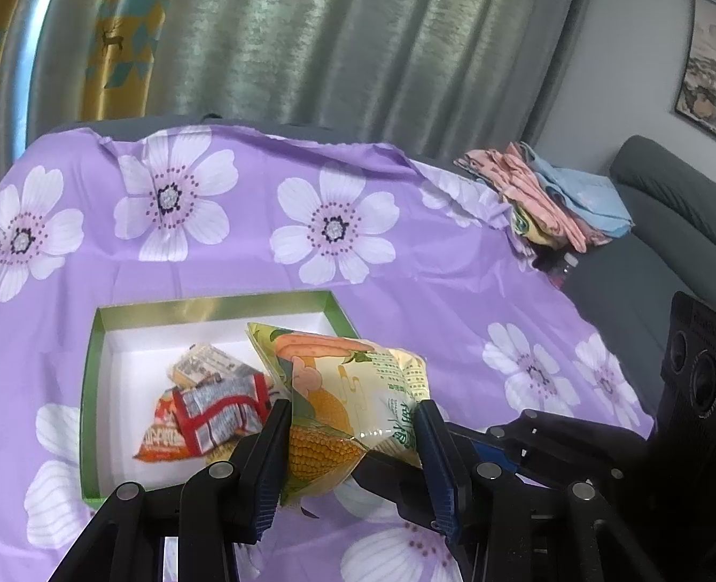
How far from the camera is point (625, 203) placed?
2.387ft

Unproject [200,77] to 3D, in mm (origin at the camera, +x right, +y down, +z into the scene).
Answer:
(-415, -583, 673)

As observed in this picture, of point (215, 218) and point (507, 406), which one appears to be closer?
point (507, 406)

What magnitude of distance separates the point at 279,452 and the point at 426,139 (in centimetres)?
117.9

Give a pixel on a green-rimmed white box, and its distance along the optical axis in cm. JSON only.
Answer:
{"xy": [210, 308], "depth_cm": 32.2}

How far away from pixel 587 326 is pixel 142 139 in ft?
3.173

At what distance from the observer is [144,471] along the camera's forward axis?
0.209 metres

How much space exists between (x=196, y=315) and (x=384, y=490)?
289 mm

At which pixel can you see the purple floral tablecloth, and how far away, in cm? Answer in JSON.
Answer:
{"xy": [412, 278], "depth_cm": 59.4}

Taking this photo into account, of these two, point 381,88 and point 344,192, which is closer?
point 344,192

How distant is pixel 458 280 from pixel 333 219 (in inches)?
10.62

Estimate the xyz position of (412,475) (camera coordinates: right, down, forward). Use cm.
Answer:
(1.8, 5.9, 9.3)

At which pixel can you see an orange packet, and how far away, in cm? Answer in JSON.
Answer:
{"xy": [162, 441], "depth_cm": 20.7}

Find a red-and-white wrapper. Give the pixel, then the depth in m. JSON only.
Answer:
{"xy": [223, 417], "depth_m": 0.217}

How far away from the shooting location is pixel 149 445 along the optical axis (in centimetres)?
21.3

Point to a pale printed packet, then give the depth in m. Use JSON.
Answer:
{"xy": [210, 366], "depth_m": 0.300}

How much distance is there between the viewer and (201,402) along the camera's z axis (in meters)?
0.232

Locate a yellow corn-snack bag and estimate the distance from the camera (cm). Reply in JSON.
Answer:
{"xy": [349, 396], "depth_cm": 10.2}

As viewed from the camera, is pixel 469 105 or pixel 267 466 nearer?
pixel 267 466

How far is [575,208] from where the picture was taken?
2.302ft

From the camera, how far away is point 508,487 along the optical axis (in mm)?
64

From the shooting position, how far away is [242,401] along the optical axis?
0.231 metres

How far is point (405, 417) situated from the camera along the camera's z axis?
0.105 metres
